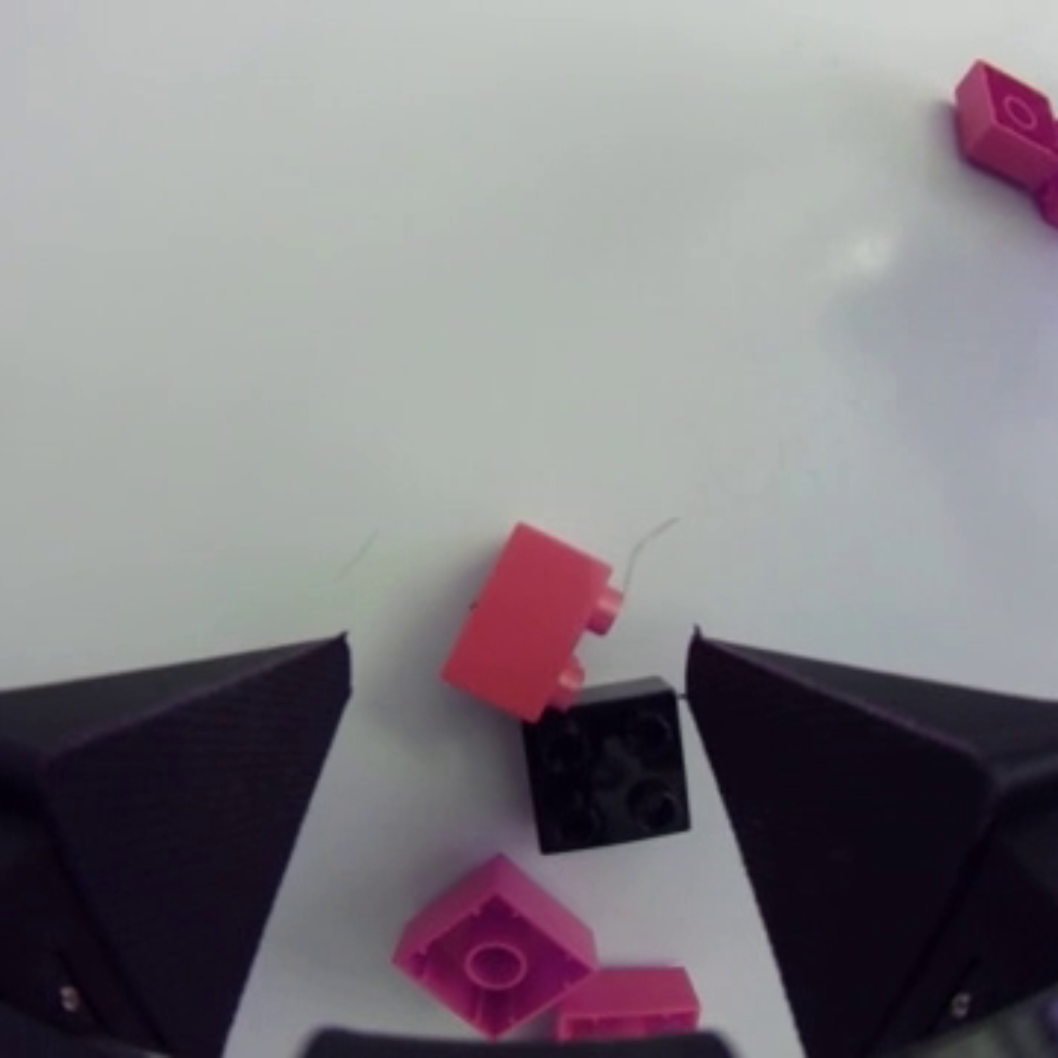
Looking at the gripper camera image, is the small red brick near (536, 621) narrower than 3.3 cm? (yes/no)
yes
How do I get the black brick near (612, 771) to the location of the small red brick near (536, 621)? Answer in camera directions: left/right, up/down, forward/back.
left: 1.5 cm / up: 3.2 cm / back: 0.5 cm
